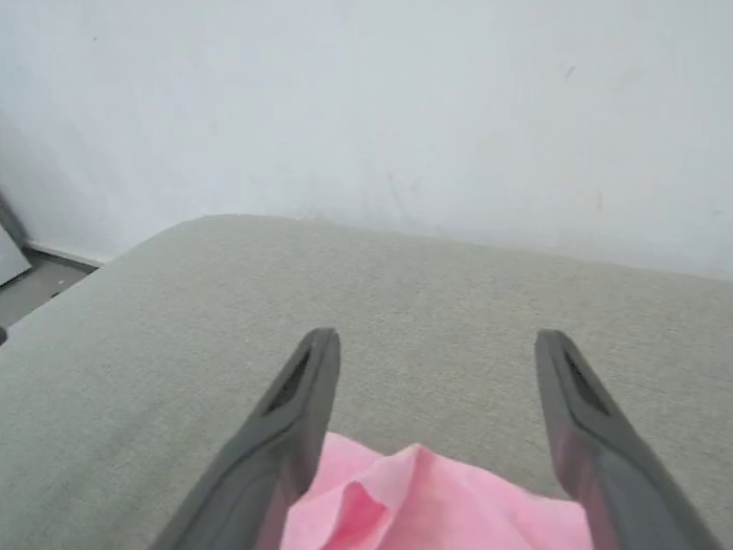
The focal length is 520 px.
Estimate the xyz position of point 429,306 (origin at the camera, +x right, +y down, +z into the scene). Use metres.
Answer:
(0.046, 0.023, 0.378)

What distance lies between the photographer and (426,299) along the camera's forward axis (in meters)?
0.386

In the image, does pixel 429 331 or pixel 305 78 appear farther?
pixel 305 78

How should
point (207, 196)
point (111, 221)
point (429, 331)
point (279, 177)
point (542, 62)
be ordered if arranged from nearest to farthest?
point (429, 331)
point (542, 62)
point (279, 177)
point (207, 196)
point (111, 221)

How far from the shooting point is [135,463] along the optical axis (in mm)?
327

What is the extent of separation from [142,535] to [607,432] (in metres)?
0.282

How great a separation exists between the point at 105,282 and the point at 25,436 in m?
0.205

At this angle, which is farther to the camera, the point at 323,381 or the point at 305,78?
the point at 305,78

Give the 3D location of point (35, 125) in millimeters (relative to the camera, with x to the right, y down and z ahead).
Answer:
(-775, -352, 1317)

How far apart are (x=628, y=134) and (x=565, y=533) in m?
0.381

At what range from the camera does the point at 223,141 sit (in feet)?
2.874

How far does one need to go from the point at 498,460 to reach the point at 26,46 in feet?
4.043

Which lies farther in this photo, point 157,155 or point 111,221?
point 111,221

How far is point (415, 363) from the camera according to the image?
0.328 metres

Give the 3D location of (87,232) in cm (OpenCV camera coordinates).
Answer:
(-77.4, -11.9, 155.7)

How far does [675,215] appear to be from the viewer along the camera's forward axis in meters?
0.469

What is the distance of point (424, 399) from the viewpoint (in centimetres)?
29.9

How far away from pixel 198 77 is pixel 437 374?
67.7 centimetres

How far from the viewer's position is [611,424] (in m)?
0.079

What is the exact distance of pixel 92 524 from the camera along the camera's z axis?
304mm

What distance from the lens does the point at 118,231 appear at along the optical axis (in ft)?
4.612

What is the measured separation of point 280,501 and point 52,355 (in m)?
0.455

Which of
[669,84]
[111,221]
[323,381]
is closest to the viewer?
[323,381]
